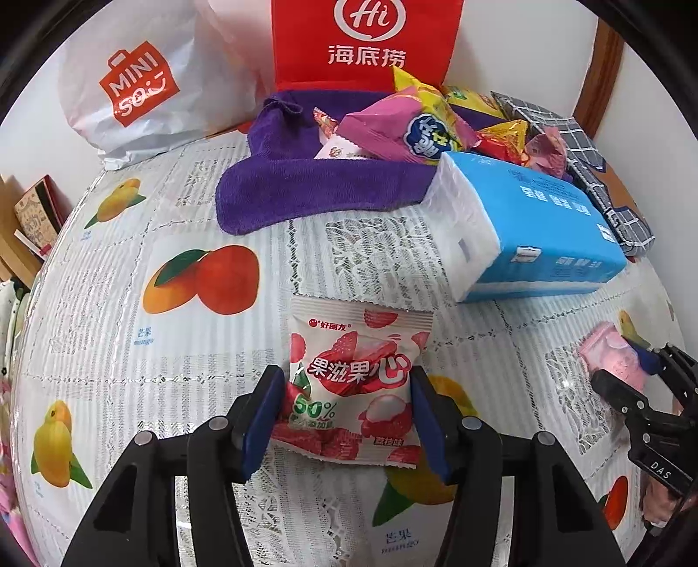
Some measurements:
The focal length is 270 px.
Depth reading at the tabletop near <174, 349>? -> 12.5cm
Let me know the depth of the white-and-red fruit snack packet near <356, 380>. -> 10.2cm
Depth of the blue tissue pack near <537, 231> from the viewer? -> 11.0cm
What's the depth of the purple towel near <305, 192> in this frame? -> 16.7cm
